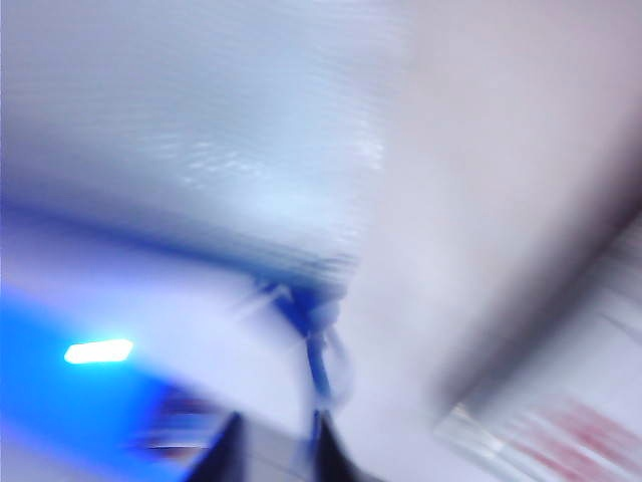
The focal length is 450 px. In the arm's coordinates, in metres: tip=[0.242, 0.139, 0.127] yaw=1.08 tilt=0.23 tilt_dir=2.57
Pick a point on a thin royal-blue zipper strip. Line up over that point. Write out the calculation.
Thin royal-blue zipper strip: pixel (149, 242)
Where the gripper would land: (305, 254)
Error right in the image ≈ -0.064 m
Error up in the image ≈ 0.005 m
Image right, in the arm's axes = (cos(yaw), sin(yaw)) = (cos(1.08), sin(1.08)) = (0.471, 0.882)
Image up, in the arm's axes = (-sin(yaw), cos(yaw)) = (-0.882, 0.471)
Move = error right × image right + error up × image up = -0.064 × (0.471, 0.882) + 0.005 × (-0.882, 0.471) = (-0.035, -0.054) m
Target = tip + move = (0.242, 0.139) + (-0.035, -0.054) = (0.207, 0.085) m
Length of the move = √((-0.035)² + (-0.054)²) = 0.064 m
Lined up before the move (within 0.02 m)? 0.064 ≥ 0.02, so no
